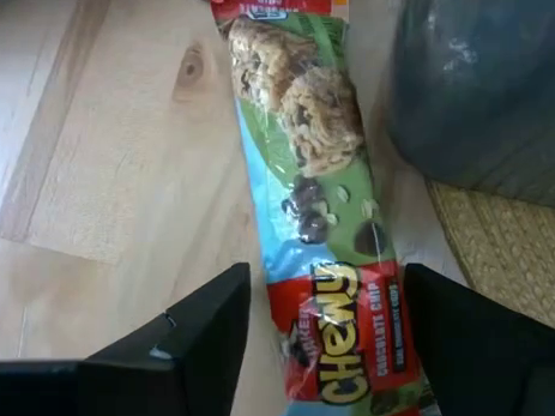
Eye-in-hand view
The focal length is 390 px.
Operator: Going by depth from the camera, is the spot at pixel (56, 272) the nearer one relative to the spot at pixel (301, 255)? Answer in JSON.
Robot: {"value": false}
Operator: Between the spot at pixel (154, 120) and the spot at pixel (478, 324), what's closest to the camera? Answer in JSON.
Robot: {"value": "spot at pixel (478, 324)"}
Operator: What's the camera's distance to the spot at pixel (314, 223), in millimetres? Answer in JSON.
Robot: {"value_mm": 87}
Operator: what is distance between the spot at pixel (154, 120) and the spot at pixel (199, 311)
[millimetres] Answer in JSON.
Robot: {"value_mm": 72}
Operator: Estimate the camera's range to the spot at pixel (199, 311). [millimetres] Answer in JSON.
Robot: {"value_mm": 76}
